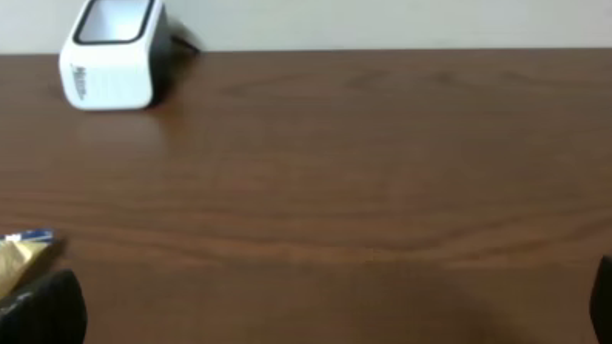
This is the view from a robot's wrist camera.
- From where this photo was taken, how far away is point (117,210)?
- Approx. 15.0 in.
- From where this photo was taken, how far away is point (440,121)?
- Approx. 17.8 in.
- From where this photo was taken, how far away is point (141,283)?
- Approx. 12.6 in.
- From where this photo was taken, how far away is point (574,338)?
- Approx. 10.5 in.
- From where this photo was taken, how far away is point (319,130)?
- Approx. 17.8 in.
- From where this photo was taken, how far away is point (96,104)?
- Approx. 19.4 in.
